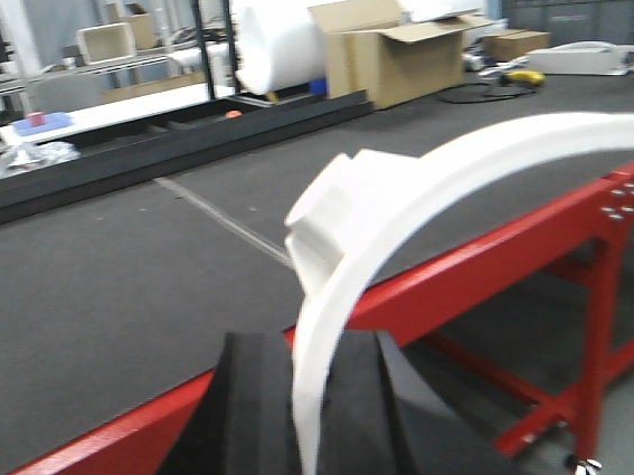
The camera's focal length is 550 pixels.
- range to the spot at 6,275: 0.99 m
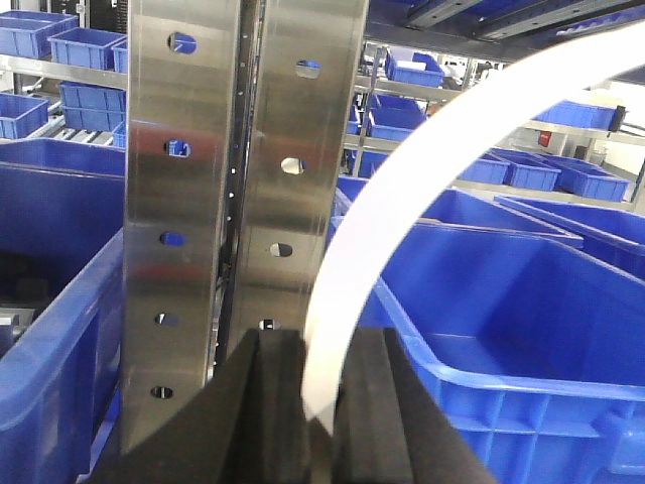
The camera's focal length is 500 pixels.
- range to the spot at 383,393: 0.09 m
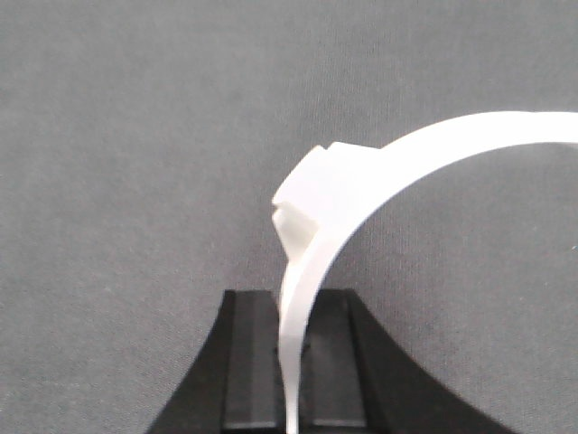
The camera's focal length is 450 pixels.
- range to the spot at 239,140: 0.39 m
